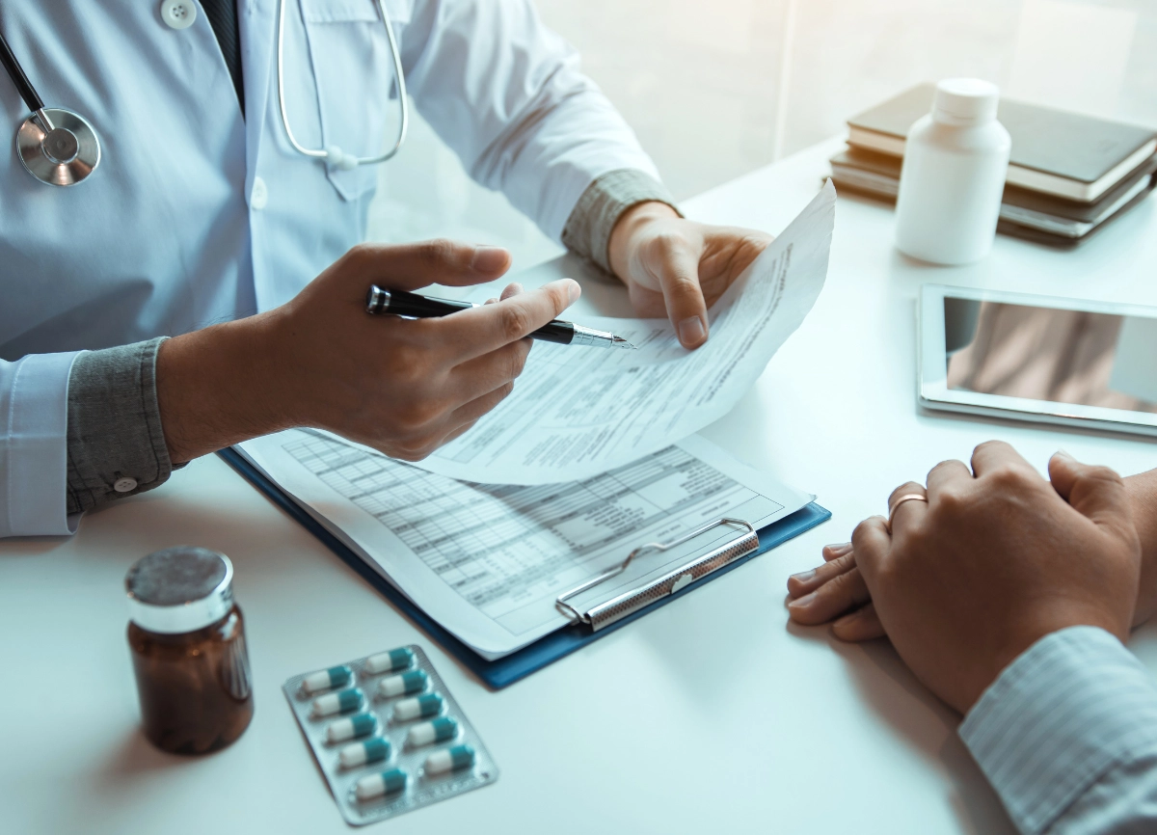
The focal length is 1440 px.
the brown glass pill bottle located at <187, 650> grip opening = 4.4 centimetres
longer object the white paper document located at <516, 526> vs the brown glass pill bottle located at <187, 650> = The white paper document
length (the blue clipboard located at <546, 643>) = 28.0 centimetres
